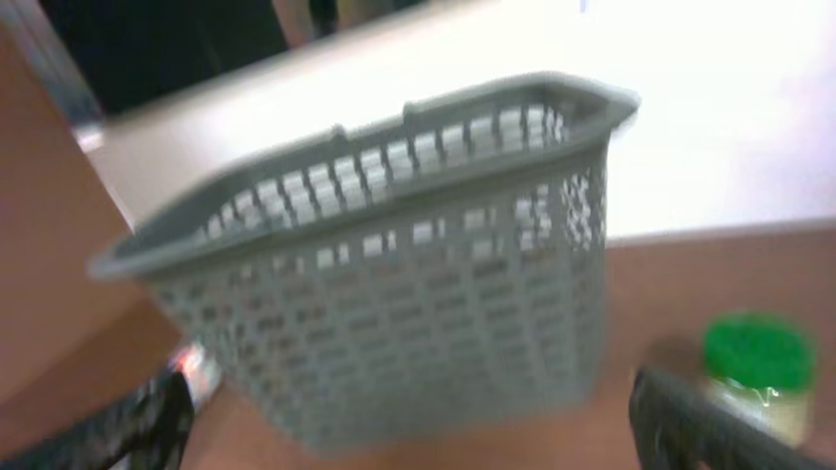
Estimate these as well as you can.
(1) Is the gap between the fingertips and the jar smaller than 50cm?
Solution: Yes
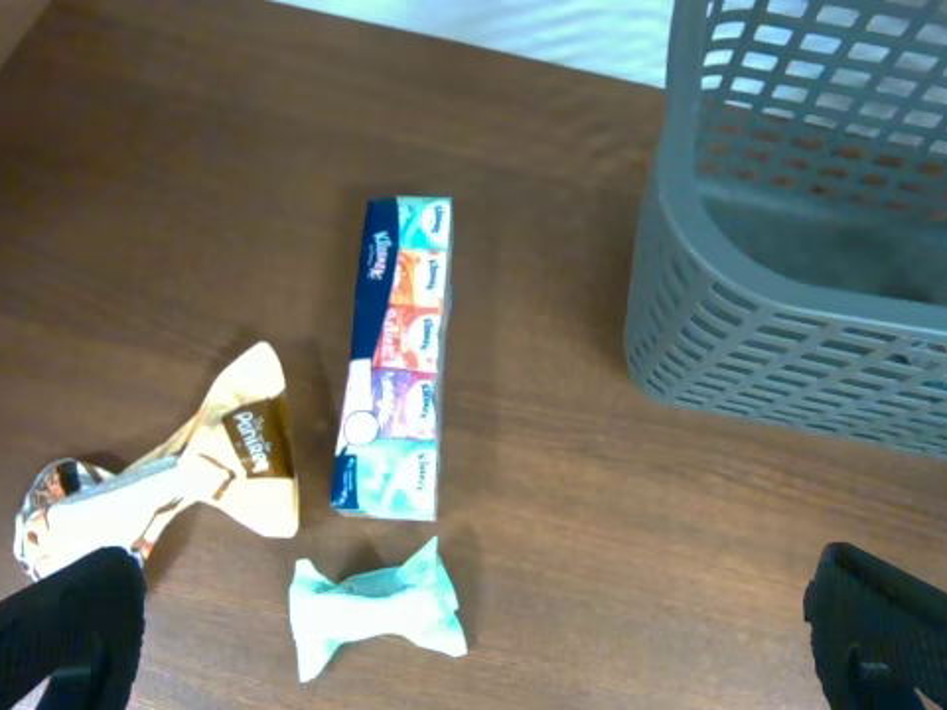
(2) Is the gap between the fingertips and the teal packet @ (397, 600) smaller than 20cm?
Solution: No
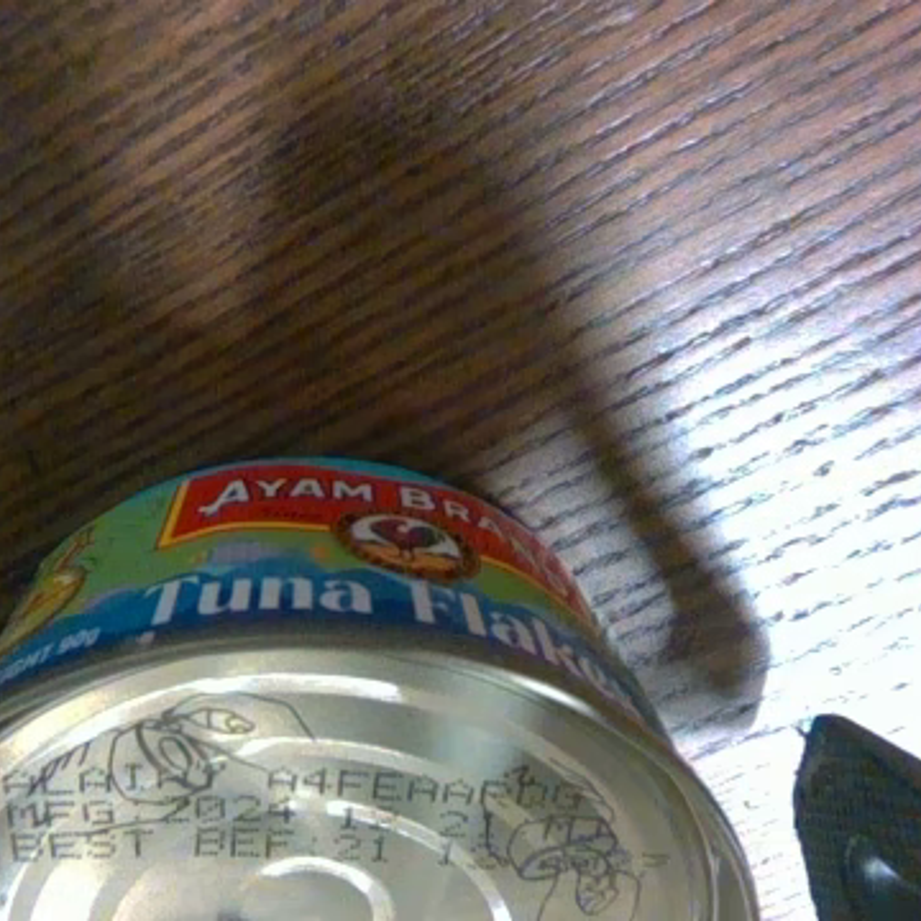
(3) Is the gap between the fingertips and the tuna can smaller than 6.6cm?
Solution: Yes
